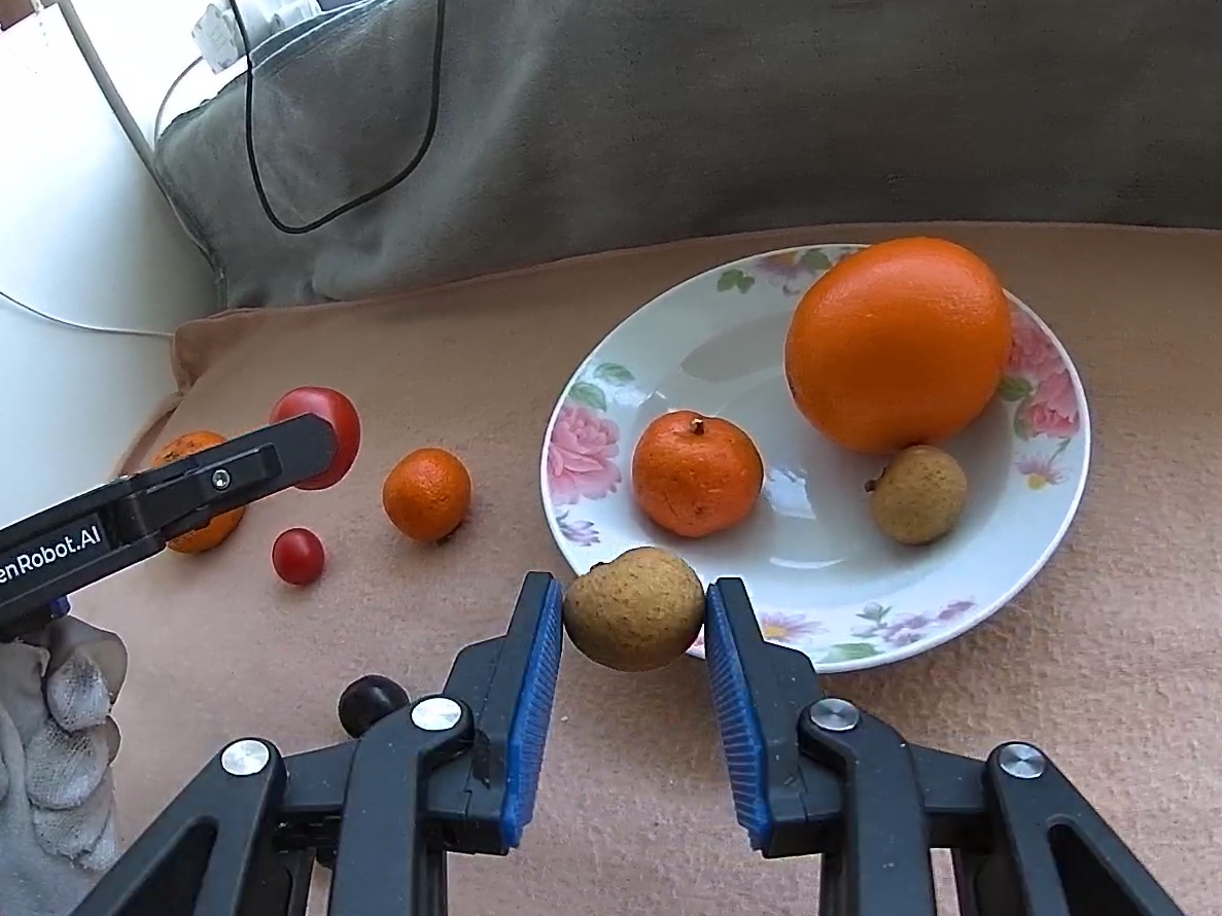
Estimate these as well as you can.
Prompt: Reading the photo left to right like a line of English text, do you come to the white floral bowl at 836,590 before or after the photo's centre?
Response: After

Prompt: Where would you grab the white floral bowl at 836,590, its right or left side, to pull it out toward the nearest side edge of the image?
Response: Right

